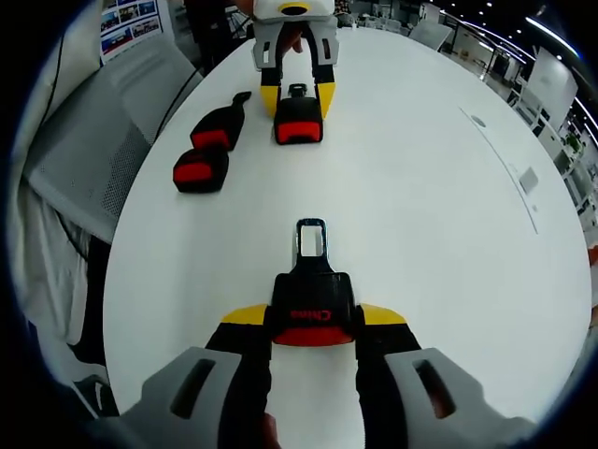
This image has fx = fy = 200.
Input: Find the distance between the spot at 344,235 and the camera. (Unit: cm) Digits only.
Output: 15.5
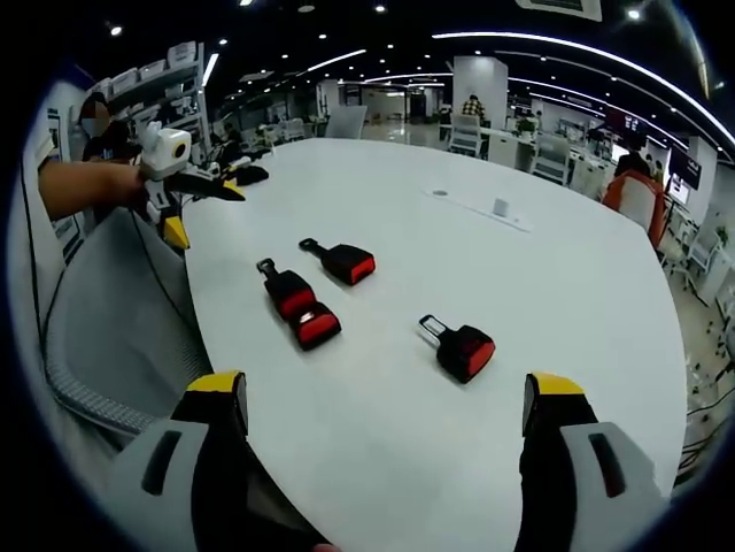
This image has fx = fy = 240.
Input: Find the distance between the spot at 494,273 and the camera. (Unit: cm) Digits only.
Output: 37.5
